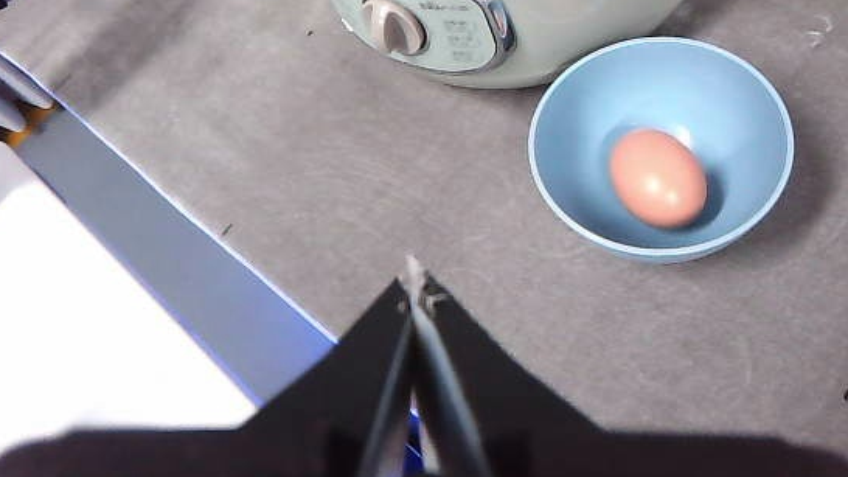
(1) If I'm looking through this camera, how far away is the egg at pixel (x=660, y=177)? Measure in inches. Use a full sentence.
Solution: Seen from the camera, the egg at pixel (x=660, y=177) lies at a depth of 13.7 in.
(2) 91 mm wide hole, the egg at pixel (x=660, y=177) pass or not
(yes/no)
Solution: yes
